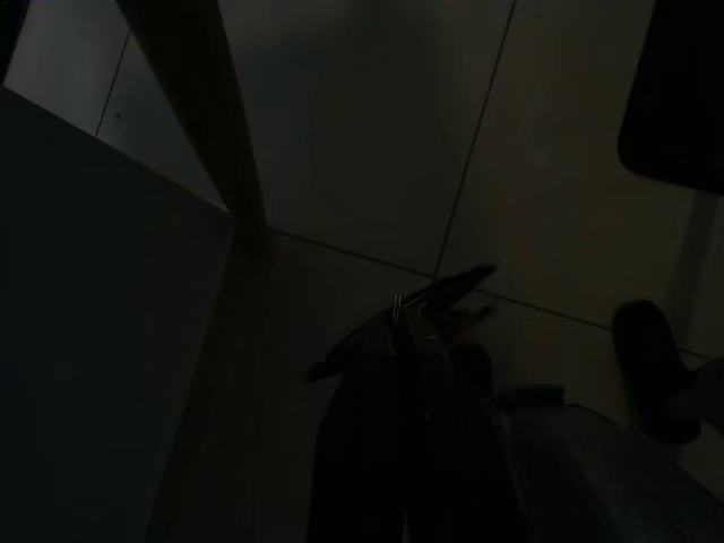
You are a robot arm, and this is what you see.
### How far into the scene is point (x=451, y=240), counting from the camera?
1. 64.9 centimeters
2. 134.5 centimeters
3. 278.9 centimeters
1. 64.9 centimeters

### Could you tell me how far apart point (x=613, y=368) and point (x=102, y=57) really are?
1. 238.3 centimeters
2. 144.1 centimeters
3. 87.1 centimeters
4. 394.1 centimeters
3. 87.1 centimeters

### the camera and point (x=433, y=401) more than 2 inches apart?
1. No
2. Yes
2. Yes

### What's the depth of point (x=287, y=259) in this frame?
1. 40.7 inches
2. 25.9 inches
2. 25.9 inches

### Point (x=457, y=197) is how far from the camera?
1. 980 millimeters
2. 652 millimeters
2. 652 millimeters

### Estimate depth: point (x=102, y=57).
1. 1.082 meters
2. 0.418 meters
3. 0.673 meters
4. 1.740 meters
3. 0.673 meters

